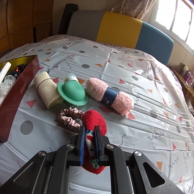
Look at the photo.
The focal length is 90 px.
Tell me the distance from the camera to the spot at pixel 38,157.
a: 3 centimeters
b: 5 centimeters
b
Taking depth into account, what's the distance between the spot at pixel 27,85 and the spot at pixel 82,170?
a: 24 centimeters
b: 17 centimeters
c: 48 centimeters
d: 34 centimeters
a
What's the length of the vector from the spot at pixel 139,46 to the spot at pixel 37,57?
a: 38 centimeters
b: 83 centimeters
b
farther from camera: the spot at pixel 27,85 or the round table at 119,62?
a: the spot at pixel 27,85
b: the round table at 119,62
b
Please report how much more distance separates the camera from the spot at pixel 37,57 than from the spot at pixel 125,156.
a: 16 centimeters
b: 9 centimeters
a
